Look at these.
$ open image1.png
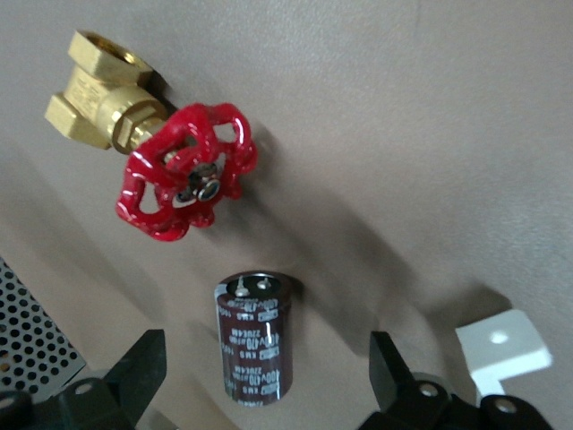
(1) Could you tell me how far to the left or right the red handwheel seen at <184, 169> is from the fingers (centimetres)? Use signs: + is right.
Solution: -2.0
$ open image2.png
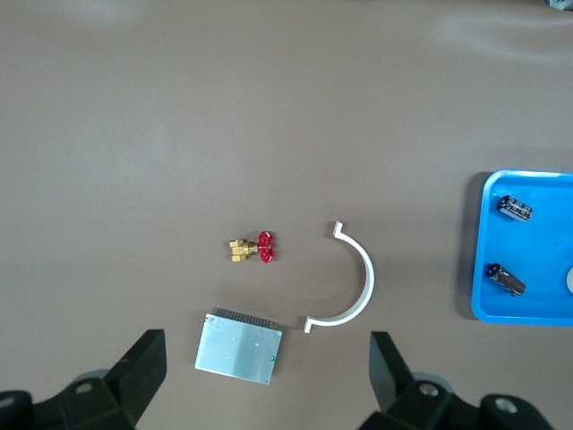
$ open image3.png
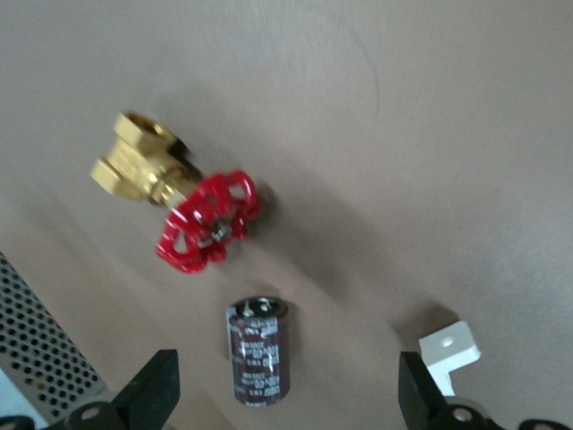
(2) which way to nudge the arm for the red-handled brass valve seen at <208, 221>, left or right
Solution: left
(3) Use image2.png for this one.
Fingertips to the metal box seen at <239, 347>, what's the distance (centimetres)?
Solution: 44.9
